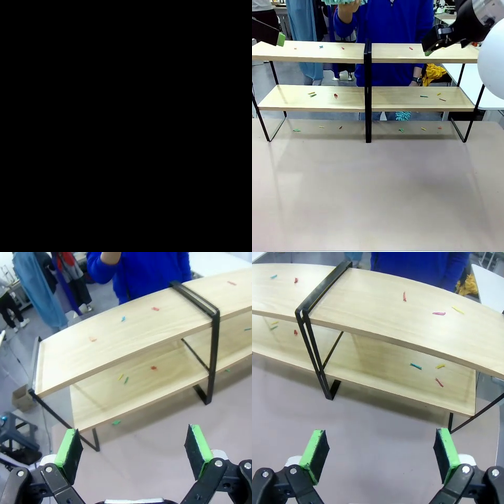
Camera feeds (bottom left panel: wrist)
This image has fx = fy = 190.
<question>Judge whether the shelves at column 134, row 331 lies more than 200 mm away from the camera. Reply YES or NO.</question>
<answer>YES</answer>
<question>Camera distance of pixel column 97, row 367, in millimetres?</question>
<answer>I'd estimate 362 mm.</answer>
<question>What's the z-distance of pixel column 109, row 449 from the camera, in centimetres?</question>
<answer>Estimated at 60.7 cm.</answer>
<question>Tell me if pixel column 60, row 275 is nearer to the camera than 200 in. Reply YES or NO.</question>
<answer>YES</answer>
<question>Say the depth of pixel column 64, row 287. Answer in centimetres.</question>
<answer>Close to 247.3 cm.</answer>
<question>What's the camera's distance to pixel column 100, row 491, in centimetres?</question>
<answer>52.4 cm.</answer>
